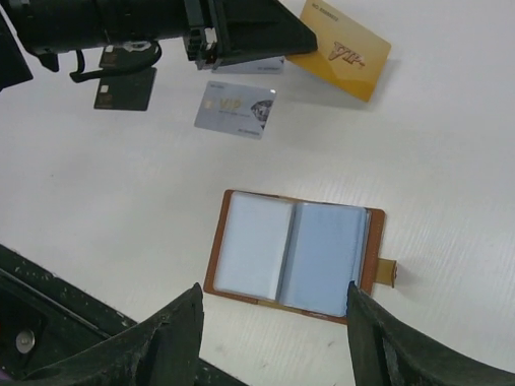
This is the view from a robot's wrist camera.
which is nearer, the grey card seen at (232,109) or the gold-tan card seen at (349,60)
gold-tan card
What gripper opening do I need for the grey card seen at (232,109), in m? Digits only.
0.05
